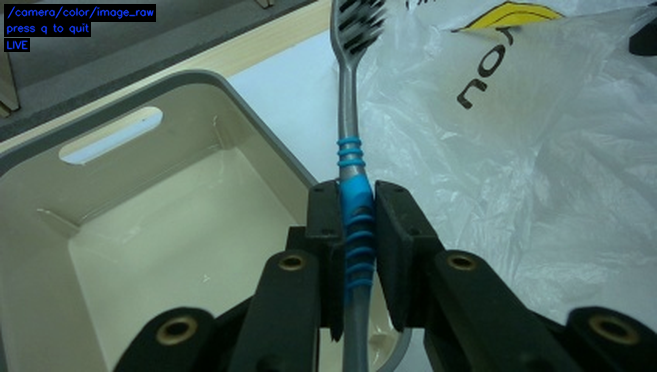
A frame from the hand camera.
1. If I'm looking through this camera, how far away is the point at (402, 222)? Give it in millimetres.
82 mm
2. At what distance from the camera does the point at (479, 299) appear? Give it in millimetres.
58 mm
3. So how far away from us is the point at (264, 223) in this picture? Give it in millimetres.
293 mm
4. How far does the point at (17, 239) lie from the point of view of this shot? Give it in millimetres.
241 mm
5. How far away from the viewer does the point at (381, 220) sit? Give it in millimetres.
92 mm
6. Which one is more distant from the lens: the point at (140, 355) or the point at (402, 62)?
the point at (402, 62)
